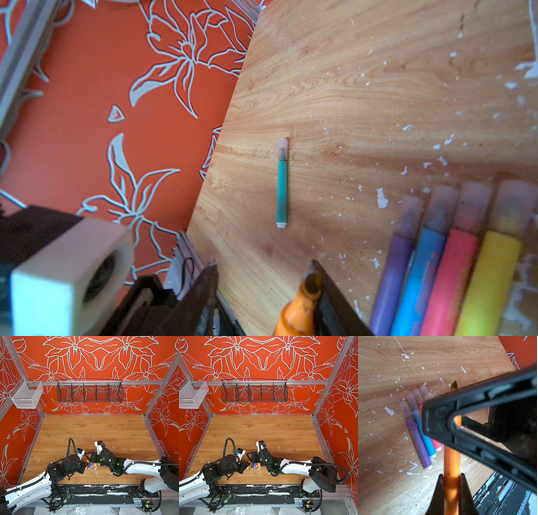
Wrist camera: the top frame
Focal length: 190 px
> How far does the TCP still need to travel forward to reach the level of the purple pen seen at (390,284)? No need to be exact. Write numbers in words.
four centimetres
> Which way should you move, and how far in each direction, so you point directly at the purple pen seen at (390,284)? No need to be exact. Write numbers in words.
eleven centimetres to the right, seven centimetres down
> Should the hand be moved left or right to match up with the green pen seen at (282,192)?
right
